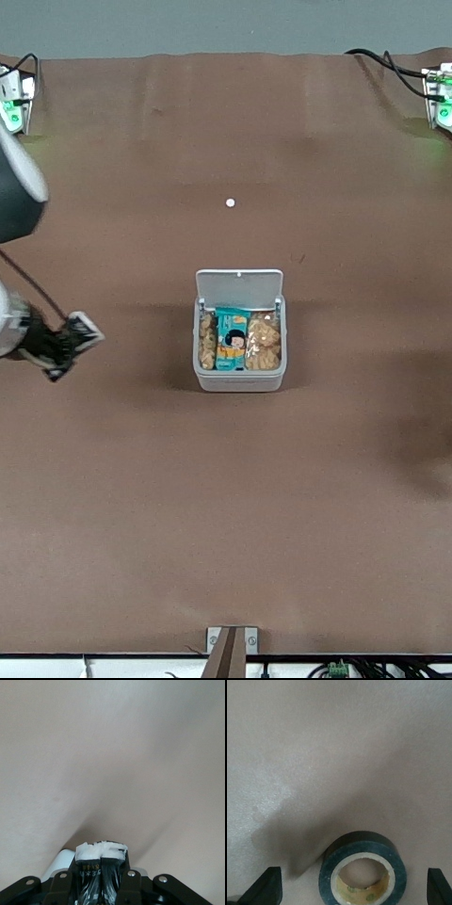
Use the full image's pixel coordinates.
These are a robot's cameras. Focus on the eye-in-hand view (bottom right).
the tape roll at x=362, y=875 / the surface at x=315, y=883 distance (inches) = 1.2
the tape roll at x=362, y=875 camera distance (inches) = 6.4
depth to the surface at x=303, y=778 (inches) = 6.0
depth at the surface at x=413, y=819 (inches) = 6.1
the surface at x=273, y=895 depth value (inches) = 5.7
depth at the surface at x=390, y=791 (inches) = 6.0
